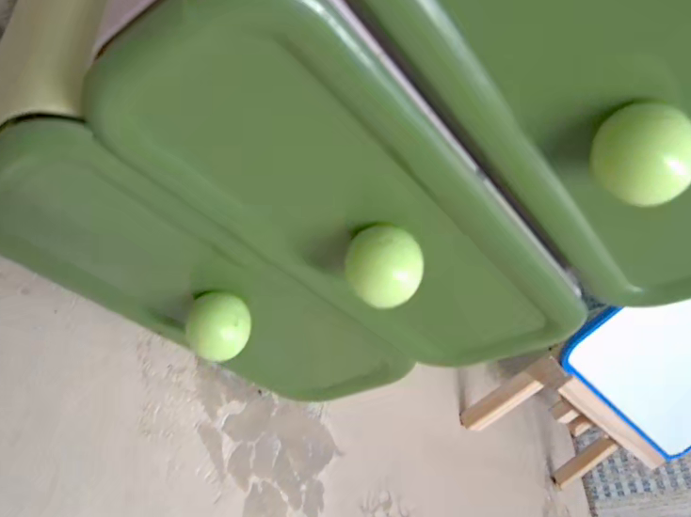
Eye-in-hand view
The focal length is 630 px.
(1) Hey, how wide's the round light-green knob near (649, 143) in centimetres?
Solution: 2.4 cm
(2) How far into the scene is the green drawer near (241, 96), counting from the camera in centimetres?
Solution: 14.9 cm
